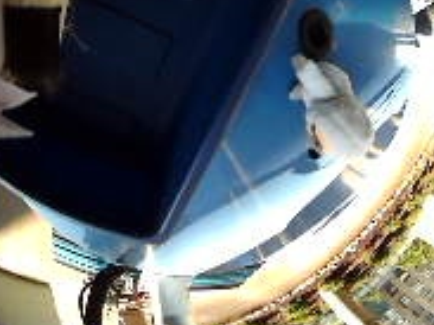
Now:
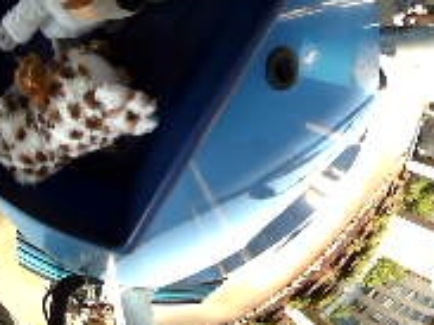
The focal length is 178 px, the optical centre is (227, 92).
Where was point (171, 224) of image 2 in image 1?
[209, 208]
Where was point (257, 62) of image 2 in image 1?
[287, 27]
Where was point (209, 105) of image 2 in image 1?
[239, 65]
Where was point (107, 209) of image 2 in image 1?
[136, 195]
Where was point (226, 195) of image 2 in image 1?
[263, 176]
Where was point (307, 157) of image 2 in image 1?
hidden
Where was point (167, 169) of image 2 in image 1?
[196, 144]
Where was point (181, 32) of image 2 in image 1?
[201, 0]
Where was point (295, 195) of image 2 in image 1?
[335, 173]
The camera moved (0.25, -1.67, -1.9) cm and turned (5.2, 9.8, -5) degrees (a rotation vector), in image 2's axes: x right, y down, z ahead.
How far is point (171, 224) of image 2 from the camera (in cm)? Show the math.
Same point in image 1: (209, 208)
Lens distortion: too large to triangulate
Depth by eye ≈ 23.7 cm
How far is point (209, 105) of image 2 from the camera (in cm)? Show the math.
Same point in image 1: (239, 65)
Lens distortion: small
Corrected for the turn = (239, 65) rotated by (-5.2, -9.8, 5) degrees = (210, 81)
Disparity in y = 81 − 105 = -24 px
Pixels from centre = 81 − 92 = -11 px
Depth = (focal length × move down − pixels from centre × move ahead) / disparity = (178 × (-1.67) − (-11) × (-1.9)) / (-24) = (-297.26 − 20.9) / (-24) = -318.16 / (-24) = 13.3 cm
